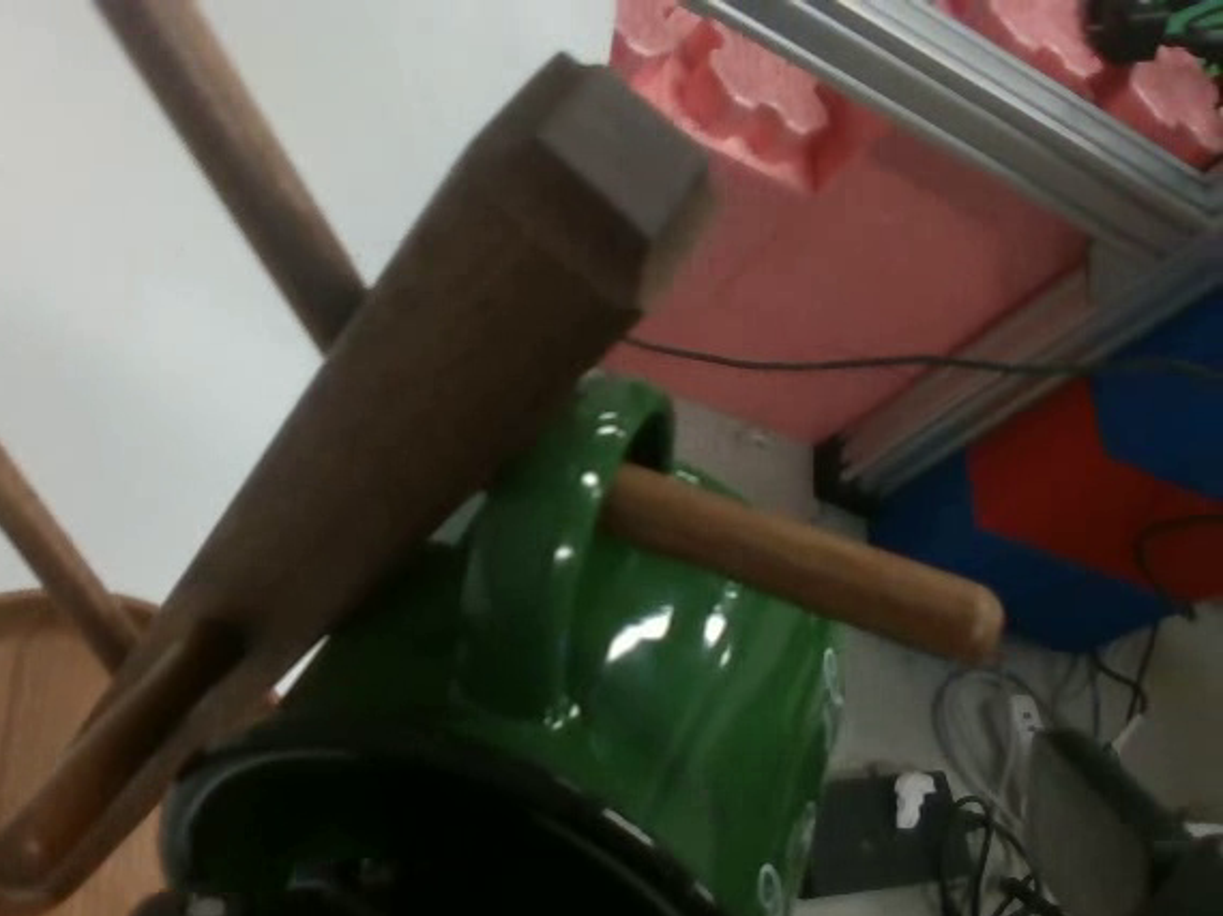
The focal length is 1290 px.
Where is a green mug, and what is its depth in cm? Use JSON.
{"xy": [644, 666], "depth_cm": 16.2}
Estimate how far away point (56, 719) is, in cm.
37.7
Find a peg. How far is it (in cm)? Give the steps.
Location: (794, 569)
Edge pixels: (610, 496), (1000, 635)
Size in pixels = √((1000 − 610)² + (635 − 496)²) = 414 px
Physical size ≈ 4.6 cm
Depth = focal length × physical size / size in pixels = 1290 × 4.6 / 414 = 14.3 cm
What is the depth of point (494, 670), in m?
0.150
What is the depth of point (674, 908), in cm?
14.2
